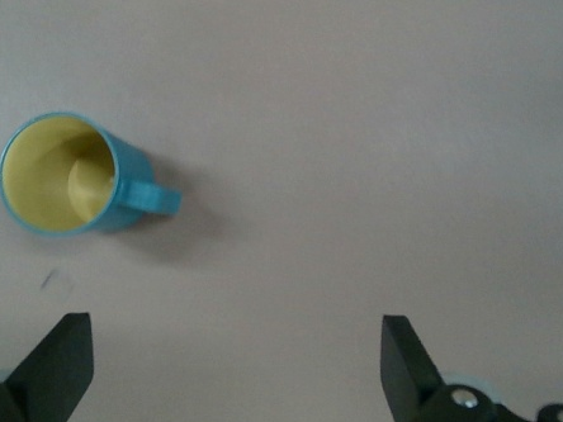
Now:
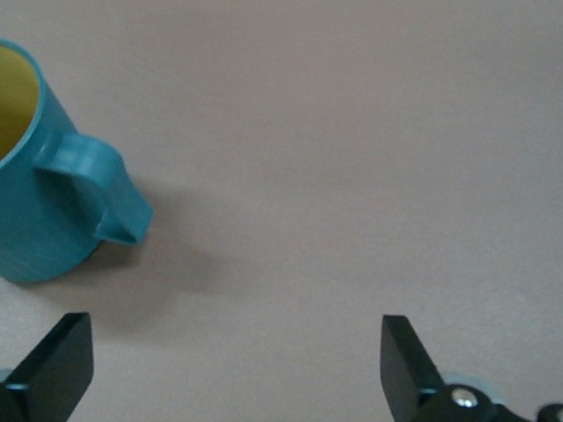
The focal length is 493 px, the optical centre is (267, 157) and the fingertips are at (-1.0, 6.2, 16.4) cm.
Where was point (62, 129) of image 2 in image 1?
[130, 175]
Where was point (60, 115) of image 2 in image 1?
[125, 163]
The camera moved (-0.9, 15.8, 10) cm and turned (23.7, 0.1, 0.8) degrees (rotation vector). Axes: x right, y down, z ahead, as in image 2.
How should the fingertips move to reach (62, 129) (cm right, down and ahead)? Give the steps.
Same point in image 1: (130, 175)
Lens distortion: small
Without the rotation = (130, 175) rotated by (-23.7, -0.1, -0.8) degrees = (116, 398)
Shift in y = 398 − 129 = 269 px
Pixels from centre = 398 − 157 = 241 px
Depth = (focal length × move down − pixels from centre × move ahead) ÷ shift = (493 × 15.8 − 241 × 10) ÷ 269 = (7789.4 − 2410) ÷ 269 = 5379.4 ÷ 269 = 20.0 cm
Right of the camera = (x − centre x) × depth ÷ focal length = (62 − 267) × 20.0 ÷ 493 = -8.3 cm
Down from the camera = (y − centre y) × depth ÷ focal length = (129 − 157) × 20.0 ÷ 493 = -1.1 cm
From the fingertips = (right, down, depth) − fingertips = (-8.3, -1.1, 20.0) − (-1.0, 6.2, 16.4) = (-7.3, -7.3, 3.6) cm
Would closing now pinch that exact spot? no
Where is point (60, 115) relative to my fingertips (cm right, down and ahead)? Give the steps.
Same point in image 1: (125, 163)
Lens distortion: small
Without the rotation = (125, 163) rotated by (-23.7, -0.1, -0.8) degrees = (112, 383)
Shift in y = 383 − 115 = 268 px
Pixels from centre = 383 − 157 = 226 px
Depth = (focal length × move down − pixels from centre × move ahead) ÷ shift = (493 × 15.8 − 226 × 10) ÷ 268 = (7789.4 − 2260) ÷ 268 = 5529.4 ÷ 268 = 20.6 cm
Right of the camera = (x − centre x) × depth ÷ focal length = (60 − 267) × 20.6 ÷ 493 = -8.6 cm
Down from the camera = (y − centre y) × depth ÷ focal length = (115 − 157) × 20.6 ÷ 493 = -1.8 cm
From the fingertips = (right, down, depth) − fingertips = (-8.6, -1.8, 20.6) − (-1.0, 6.2, 16.4) = (-7.6, -8.0, 4.2) cm
Would closing now pinch that exact spot? no
